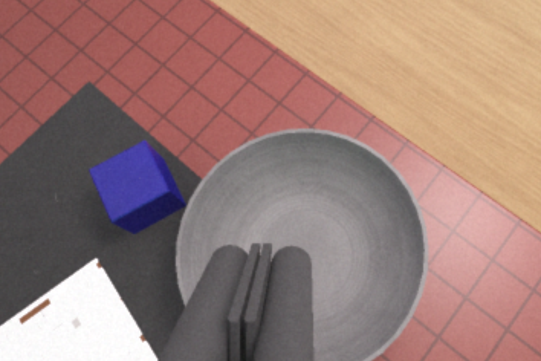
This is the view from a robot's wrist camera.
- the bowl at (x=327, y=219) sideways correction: 1.1 inches to the right
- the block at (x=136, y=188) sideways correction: 4.6 inches to the left
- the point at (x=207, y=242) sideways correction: 2.6 inches to the left
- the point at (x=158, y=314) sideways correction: 4.2 inches to the left
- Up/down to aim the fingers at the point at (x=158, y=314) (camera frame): down
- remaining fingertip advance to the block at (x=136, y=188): 10.7 inches
